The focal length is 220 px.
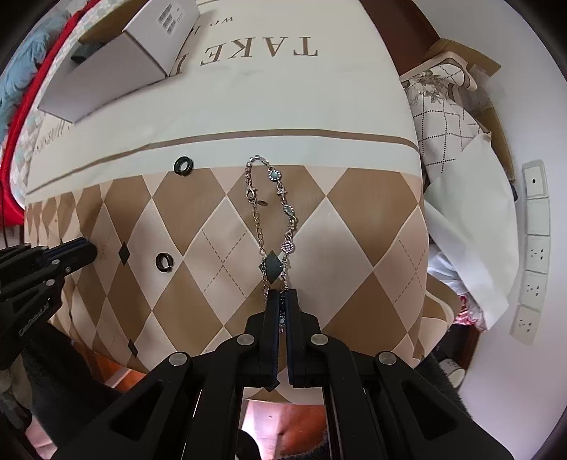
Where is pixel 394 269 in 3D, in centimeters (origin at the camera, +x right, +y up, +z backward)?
(6.8, -1.7, -12.0)

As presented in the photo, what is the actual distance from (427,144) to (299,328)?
47.4 cm

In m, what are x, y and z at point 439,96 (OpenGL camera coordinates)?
(0.365, 0.334, -0.321)

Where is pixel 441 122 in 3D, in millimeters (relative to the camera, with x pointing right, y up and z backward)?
(341, 253, -323)

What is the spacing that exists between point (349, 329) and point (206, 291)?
0.309ft

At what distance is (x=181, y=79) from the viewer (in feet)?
0.433

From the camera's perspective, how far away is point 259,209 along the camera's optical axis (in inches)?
5.05

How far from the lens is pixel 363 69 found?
4.64 inches

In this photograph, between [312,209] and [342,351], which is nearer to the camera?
[342,351]

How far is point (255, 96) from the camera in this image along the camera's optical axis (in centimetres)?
12.6

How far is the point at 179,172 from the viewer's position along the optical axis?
131 millimetres

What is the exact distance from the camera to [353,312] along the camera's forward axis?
0.405 feet

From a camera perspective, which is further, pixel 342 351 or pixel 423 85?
pixel 423 85

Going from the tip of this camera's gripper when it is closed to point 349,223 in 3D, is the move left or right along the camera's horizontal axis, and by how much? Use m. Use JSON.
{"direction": "right", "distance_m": 0.038}

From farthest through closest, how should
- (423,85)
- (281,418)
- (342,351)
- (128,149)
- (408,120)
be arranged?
(281,418)
(423,85)
(128,149)
(408,120)
(342,351)

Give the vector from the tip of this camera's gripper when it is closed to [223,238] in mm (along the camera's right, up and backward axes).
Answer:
(-37, 38, -2)

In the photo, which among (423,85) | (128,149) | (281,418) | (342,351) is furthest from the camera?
(281,418)

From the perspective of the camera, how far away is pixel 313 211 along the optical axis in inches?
4.92

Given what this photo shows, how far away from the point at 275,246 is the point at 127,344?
0.161m

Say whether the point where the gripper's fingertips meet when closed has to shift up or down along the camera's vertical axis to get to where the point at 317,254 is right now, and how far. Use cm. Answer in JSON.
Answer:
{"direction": "up", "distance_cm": 2.8}

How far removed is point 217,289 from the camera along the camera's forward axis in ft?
0.433

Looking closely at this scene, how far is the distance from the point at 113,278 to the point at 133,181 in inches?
3.28

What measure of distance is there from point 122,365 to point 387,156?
0.287m

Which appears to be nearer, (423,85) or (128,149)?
(128,149)

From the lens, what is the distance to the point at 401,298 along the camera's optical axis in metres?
0.119

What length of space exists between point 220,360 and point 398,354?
0.393 ft

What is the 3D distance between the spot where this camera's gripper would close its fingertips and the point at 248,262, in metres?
0.031
